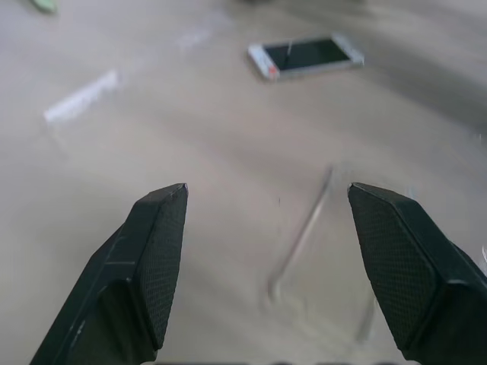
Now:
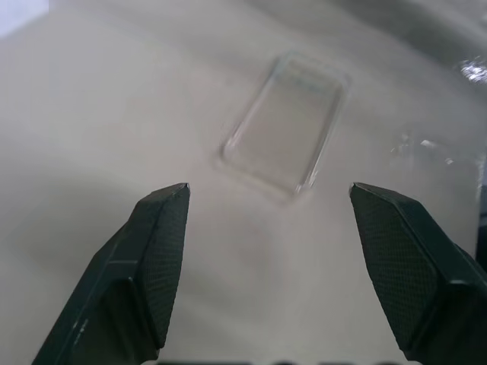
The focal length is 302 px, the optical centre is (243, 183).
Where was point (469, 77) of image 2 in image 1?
out of view
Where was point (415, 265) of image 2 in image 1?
on the gripper
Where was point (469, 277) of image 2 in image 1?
on the gripper
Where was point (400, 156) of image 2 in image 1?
hidden
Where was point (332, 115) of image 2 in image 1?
hidden
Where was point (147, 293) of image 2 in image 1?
on the gripper
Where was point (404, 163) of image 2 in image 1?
hidden
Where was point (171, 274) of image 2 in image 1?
on the gripper
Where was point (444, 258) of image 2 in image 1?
on the gripper
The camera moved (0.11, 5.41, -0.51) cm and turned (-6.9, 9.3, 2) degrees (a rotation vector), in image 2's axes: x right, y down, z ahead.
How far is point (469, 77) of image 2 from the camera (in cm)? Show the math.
Match in image 1: out of view, so can't triangulate
Depth by eye ≈ 28.7 cm
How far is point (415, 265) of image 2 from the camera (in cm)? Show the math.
Match in image 1: it moves with the camera, so can't triangulate
Depth by eye ≈ 6.4 cm
